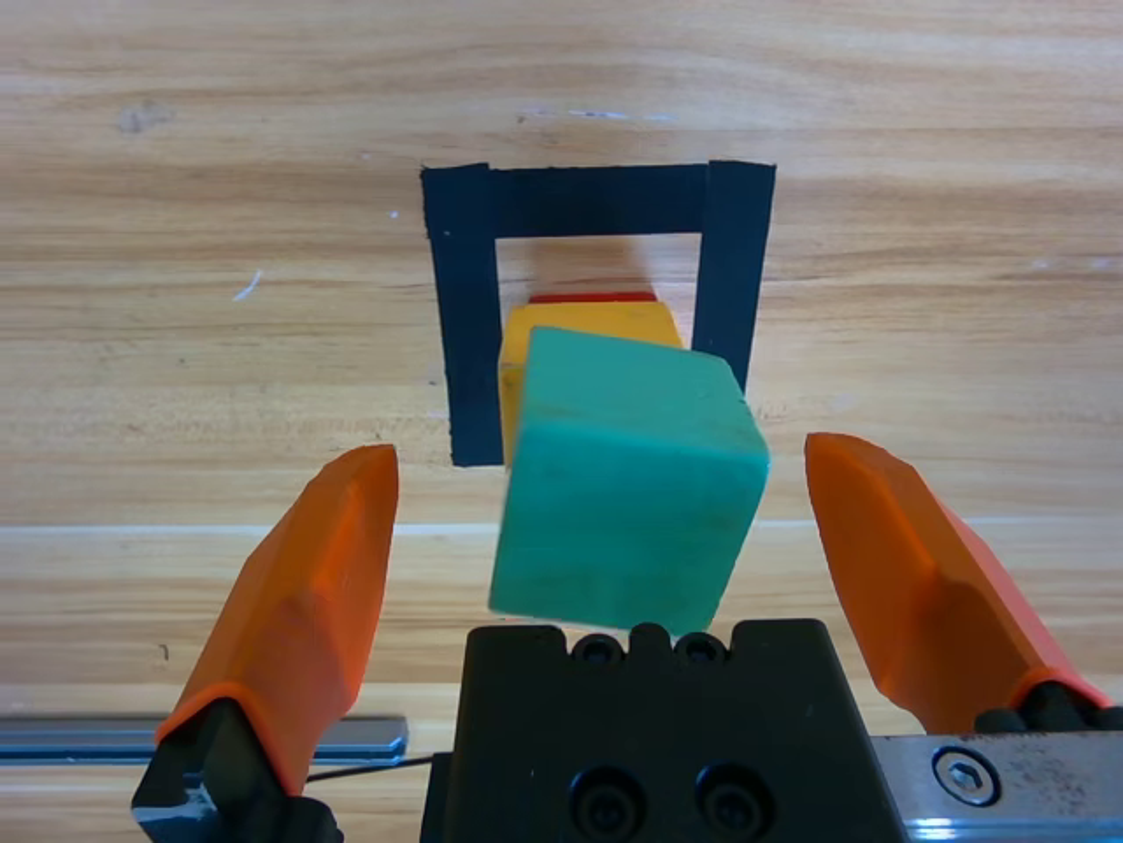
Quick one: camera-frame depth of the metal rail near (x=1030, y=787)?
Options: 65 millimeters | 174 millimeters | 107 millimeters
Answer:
65 millimeters
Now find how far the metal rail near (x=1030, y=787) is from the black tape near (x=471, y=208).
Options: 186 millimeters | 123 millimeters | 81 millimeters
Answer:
186 millimeters
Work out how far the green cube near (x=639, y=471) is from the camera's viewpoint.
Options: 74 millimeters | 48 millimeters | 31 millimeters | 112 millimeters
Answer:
112 millimeters
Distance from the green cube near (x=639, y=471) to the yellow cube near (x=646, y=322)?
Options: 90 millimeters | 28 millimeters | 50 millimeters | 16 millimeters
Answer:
90 millimeters
